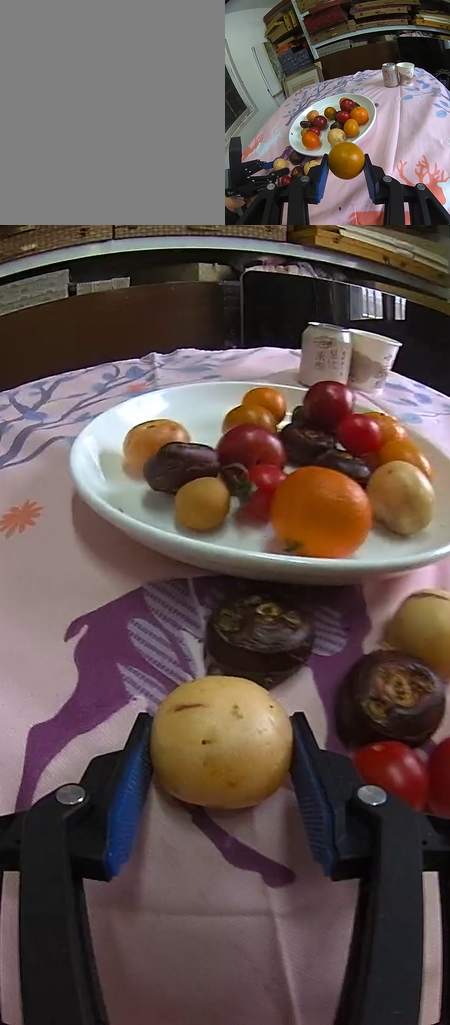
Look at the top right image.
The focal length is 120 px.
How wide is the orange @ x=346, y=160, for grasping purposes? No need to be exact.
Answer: About 3 centimetres
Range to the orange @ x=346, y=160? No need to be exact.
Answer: About 10 centimetres
